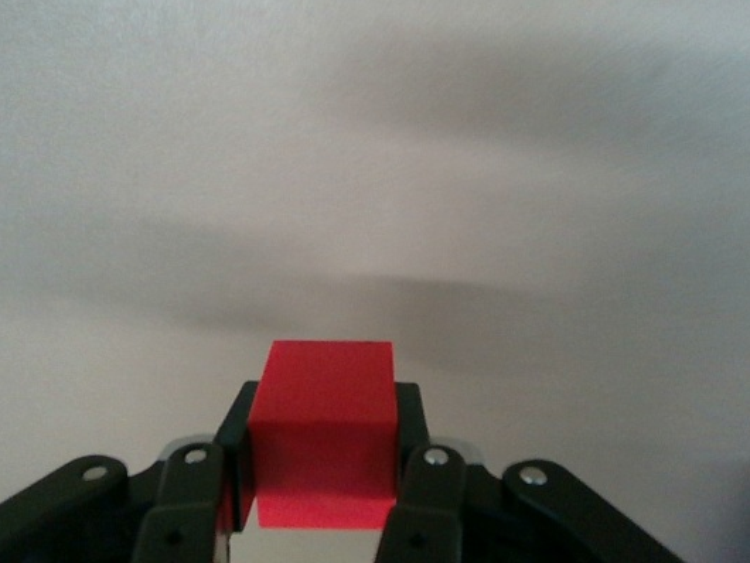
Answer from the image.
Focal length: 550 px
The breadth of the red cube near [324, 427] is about 1.4 inches.
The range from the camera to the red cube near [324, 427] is 5.1 inches.
